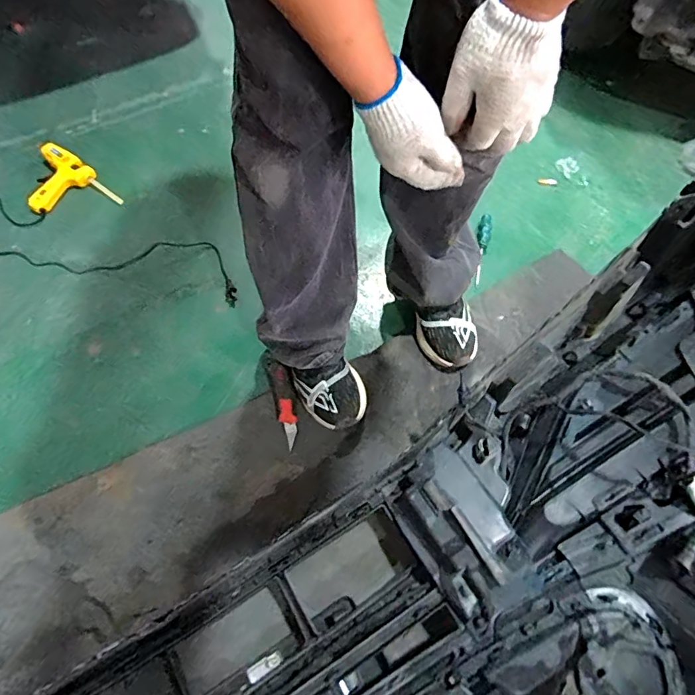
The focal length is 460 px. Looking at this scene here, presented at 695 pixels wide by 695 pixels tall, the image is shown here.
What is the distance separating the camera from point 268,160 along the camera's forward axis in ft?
1.778

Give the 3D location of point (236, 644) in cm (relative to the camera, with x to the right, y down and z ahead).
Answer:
(-15.6, 41.7, 64.6)

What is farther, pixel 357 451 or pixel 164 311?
pixel 164 311

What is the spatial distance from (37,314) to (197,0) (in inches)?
47.90

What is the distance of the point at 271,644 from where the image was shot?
0.642 metres

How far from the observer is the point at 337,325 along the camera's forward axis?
29.82 inches

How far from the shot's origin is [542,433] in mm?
653

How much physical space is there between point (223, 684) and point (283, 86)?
74.3cm

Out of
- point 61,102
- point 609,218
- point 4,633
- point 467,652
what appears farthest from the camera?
point 61,102

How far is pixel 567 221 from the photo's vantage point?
1.029 meters

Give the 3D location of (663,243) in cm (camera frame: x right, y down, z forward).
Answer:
(40.1, -13.2, 58.3)

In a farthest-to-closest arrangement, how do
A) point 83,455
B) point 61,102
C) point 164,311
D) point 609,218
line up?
point 61,102
point 609,218
point 164,311
point 83,455

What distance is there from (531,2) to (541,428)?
50.3cm

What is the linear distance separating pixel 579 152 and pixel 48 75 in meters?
1.644

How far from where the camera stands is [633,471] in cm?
59.5

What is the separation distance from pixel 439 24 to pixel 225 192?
66.9cm

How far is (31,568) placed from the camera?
70.1 cm

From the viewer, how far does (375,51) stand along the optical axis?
41.9 cm

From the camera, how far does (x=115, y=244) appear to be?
39.63 inches

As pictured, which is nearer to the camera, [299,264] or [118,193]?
[299,264]

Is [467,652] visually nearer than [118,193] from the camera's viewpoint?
Yes

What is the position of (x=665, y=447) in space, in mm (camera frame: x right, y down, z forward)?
(398, 126, 574)

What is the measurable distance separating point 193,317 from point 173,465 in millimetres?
303
